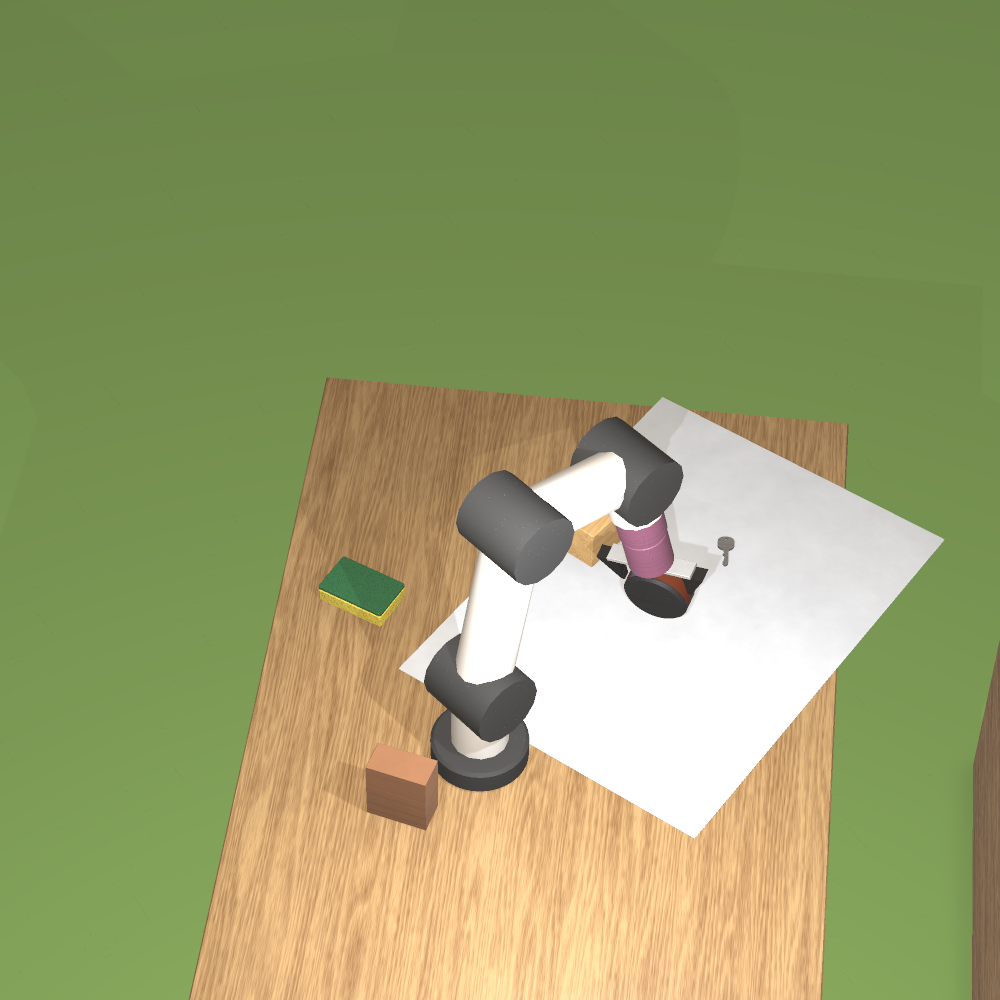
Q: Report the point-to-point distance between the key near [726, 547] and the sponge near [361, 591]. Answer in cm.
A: 48 centimeters
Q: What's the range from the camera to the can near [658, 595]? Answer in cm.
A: 361 centimeters
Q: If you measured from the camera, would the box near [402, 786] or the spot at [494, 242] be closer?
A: the box near [402, 786]
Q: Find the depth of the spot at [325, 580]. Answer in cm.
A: 372 centimeters
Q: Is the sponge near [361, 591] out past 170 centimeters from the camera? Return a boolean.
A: true
